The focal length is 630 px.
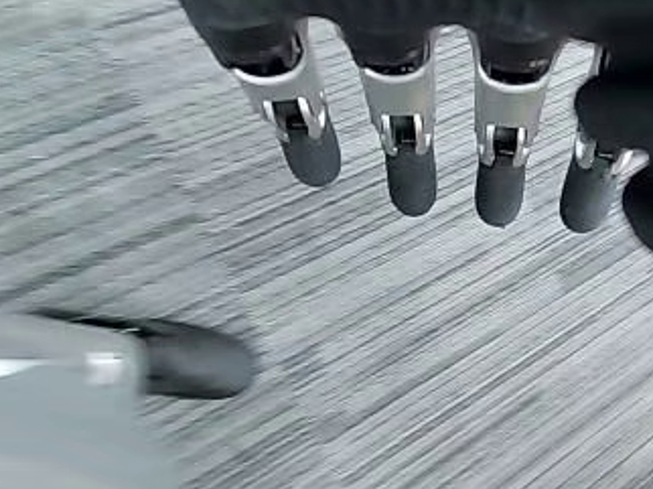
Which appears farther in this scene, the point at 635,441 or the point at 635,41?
the point at 635,441

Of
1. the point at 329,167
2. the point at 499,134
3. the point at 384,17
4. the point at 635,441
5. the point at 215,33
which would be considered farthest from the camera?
the point at 635,441

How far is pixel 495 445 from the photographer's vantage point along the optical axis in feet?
2.203

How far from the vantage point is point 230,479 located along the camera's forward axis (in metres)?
0.585

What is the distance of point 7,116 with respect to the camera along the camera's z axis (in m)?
0.567

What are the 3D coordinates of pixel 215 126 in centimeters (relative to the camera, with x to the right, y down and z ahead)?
(-9.0, -9.7, 61.2)

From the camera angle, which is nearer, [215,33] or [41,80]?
[215,33]

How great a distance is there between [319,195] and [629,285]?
0.410m

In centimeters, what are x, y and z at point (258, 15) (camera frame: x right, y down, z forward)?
(-0.8, -2.9, 9.4)

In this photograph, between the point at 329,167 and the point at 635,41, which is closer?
the point at 635,41

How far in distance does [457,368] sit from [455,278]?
0.318 feet

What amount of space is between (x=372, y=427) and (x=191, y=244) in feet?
0.793

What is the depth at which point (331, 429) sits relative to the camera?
61.7 centimetres

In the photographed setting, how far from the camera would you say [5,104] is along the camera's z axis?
56.8cm

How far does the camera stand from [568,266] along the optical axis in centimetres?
72.4

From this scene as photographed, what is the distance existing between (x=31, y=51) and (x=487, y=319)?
0.463m

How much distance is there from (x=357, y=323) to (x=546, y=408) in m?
0.259

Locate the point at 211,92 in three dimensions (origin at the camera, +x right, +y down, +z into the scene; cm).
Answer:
(-9.3, -12.6, 61.4)

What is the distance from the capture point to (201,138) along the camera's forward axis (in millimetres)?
607

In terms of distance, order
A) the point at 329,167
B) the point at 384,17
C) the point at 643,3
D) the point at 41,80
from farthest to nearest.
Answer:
1. the point at 41,80
2. the point at 329,167
3. the point at 384,17
4. the point at 643,3

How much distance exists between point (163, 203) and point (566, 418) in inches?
19.39

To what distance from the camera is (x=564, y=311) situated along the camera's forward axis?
0.716 metres

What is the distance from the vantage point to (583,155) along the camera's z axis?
0.146 metres
